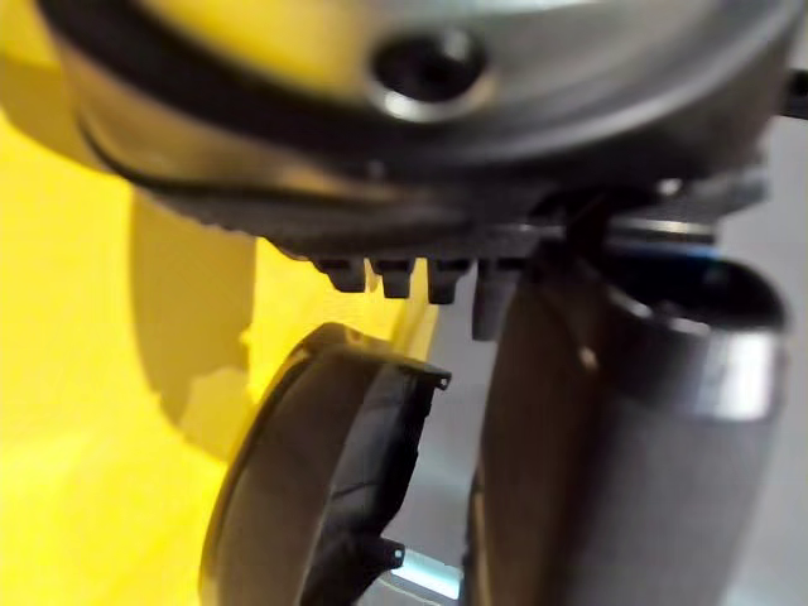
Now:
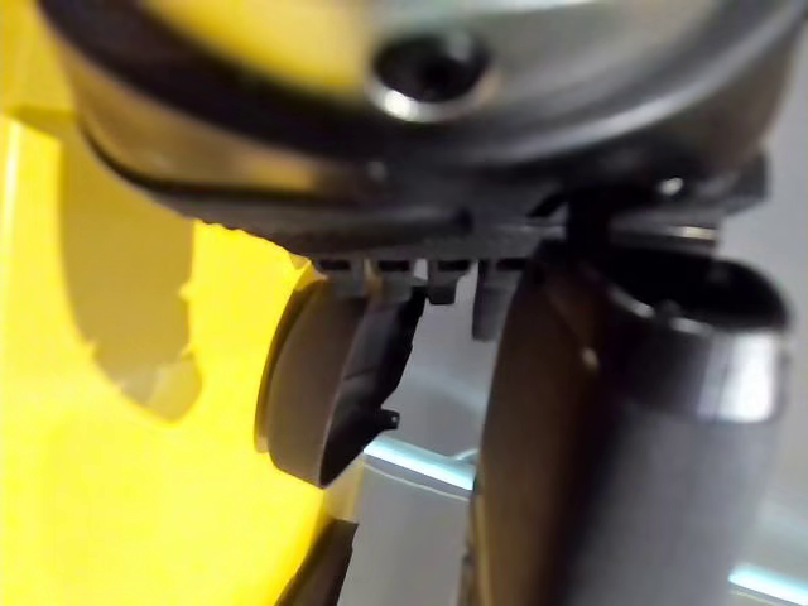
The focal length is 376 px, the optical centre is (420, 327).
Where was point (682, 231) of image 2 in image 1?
moved
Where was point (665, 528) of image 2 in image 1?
moved
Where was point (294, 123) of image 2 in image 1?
on the gripper
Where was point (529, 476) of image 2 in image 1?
on the gripper
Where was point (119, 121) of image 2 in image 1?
on the gripper
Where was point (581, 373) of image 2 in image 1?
on the gripper
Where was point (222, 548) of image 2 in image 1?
out of view
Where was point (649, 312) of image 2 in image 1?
on the gripper
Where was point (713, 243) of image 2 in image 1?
on the gripper
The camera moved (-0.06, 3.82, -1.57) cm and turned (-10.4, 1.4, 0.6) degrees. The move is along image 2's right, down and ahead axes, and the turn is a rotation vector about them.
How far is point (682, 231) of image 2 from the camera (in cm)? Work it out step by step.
In image 1: it moved, so can't triangulate
Estimated depth ≈ 5.0 cm
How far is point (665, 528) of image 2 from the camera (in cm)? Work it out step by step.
In image 1: it moved, so can't triangulate
Estimated depth ≈ 4.2 cm
